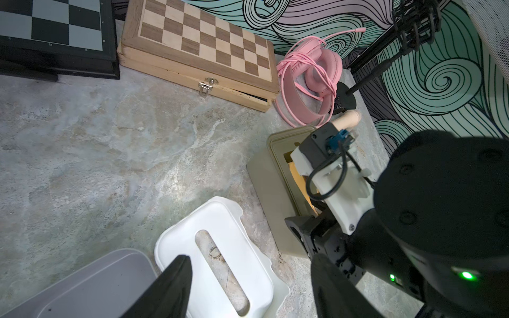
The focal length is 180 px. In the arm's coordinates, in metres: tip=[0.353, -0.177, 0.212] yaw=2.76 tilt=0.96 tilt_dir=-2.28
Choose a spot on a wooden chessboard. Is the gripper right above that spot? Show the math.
Wooden chessboard: at (203, 41)
Where the gripper would land: (193, 253)
Gap right in the picture: about -0.032 m, ignoring height (the point only appears right of the landing spot because of the viewpoint)
Gap up in the picture: about 0.340 m
Picture right, in the arm's axes = (cos(yaw), sin(yaw)) = (cos(2.76), sin(2.76)) = (-0.928, 0.372)
Picture up, in the arm's axes = (-sin(yaw), cos(yaw)) = (-0.372, -0.928)
Move = gap right * picture right + gap up * picture up = -0.032 * (-0.928, 0.372) + 0.340 * (-0.372, -0.928) = (-0.097, -0.327) m
Goal = tip + move = (0.353, -0.177) + (-0.097, -0.327) = (0.256, -0.504) m
Distance to move = sqrt((-0.097)^2 + (-0.327)^2) = 0.341 m
Lined up (within 0.02 m)? 0.341 >= 0.02, so no
